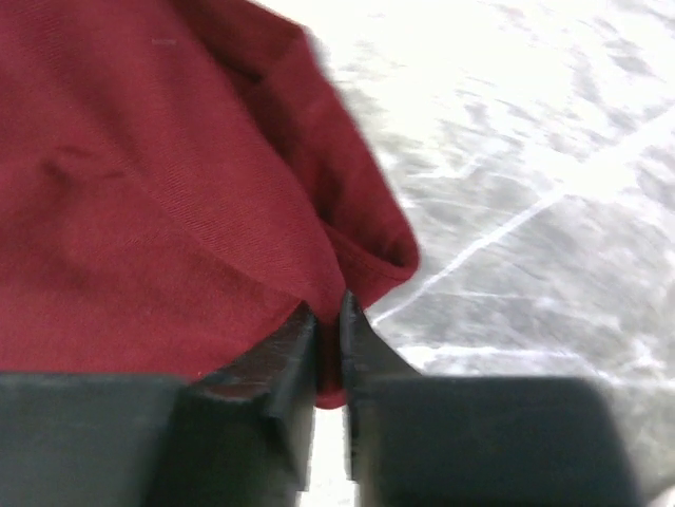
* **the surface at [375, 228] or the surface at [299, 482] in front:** the surface at [299, 482]
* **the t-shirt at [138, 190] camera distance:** 6.5 inches
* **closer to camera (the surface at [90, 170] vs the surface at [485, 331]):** the surface at [90, 170]
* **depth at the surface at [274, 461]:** 2.4 inches
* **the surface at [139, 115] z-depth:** 5.8 inches
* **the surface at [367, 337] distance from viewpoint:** 4.0 inches
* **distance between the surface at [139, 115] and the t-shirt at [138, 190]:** 1.3 inches
